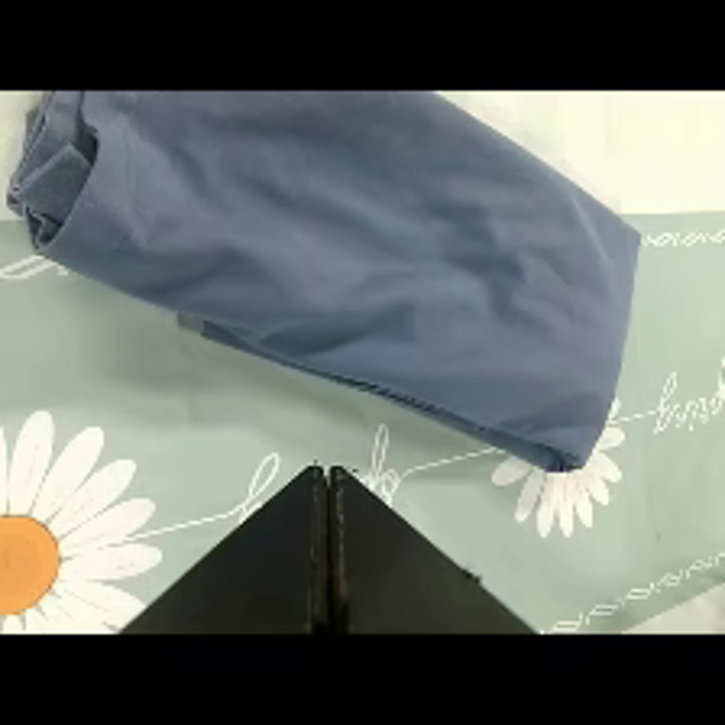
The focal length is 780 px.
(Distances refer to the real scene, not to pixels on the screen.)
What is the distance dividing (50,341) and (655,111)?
429 mm

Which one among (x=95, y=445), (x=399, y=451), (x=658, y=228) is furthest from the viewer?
(x=658, y=228)

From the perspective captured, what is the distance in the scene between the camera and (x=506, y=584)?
43.4cm

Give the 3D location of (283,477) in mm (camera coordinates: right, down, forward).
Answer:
(-25, 48, 361)

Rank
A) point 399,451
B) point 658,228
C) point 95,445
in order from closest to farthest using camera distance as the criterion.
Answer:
point 95,445, point 399,451, point 658,228

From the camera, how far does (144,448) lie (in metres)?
0.326

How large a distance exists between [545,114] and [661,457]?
23.5cm

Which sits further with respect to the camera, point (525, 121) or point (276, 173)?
point (525, 121)

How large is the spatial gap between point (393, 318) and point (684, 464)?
0.263 meters

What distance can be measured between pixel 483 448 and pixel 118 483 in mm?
203

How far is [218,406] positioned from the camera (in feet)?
1.133

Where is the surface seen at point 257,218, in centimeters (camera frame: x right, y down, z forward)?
(-3.7, -7.2, 35.9)

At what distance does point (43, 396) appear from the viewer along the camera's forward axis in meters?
0.305

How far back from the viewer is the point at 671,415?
0.522m

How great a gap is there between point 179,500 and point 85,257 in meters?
0.109

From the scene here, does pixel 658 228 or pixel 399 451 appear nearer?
pixel 399 451

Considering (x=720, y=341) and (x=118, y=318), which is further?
(x=720, y=341)

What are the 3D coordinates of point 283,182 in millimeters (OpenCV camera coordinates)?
(-26, -91, 366)

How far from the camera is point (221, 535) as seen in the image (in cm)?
34.4

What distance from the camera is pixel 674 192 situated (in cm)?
53.5

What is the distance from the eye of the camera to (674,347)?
52.7 centimetres

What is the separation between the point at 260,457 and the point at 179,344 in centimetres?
6.4

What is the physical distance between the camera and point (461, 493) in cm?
41.9
